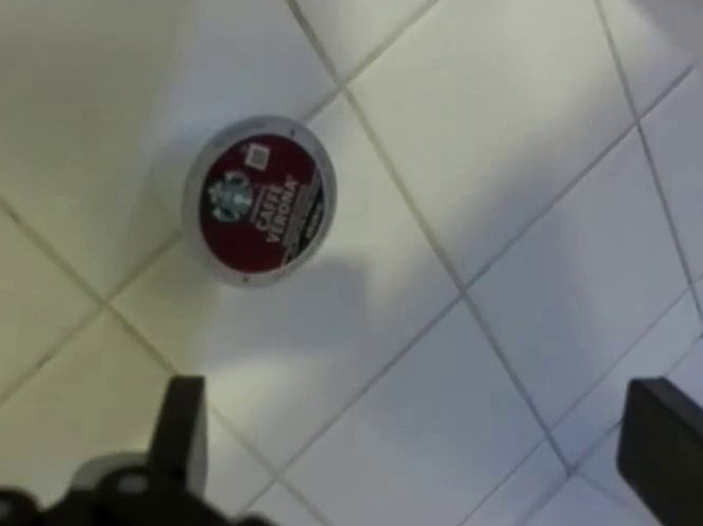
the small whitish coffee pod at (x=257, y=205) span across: 2 inches
